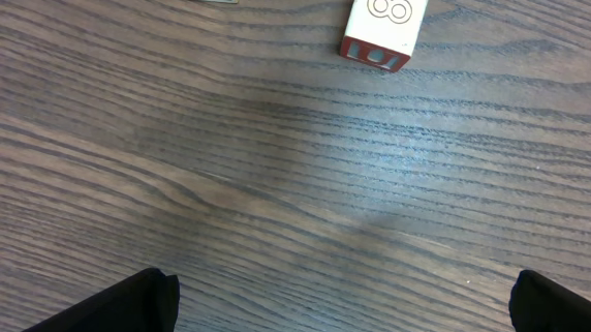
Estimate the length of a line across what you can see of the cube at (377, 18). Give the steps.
Physical size: about 2.9 cm
Endpoints: (352, 11), (418, 31)
Size in the image = sqrt((418 - 352)^2 + (31 - 11)^2) = 69 px
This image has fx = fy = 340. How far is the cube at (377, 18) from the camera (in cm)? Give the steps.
Depth = focal length * physical size / size in the image = 340 * 2.9 / 69 = 14.3 cm
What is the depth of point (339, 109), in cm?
17.2
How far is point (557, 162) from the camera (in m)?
0.179
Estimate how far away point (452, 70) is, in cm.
17.4
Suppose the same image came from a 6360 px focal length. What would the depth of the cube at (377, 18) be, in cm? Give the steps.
Depth = focal length * physical size / size in the image = 6360 * 2.9 / 69 = 267.3 cm
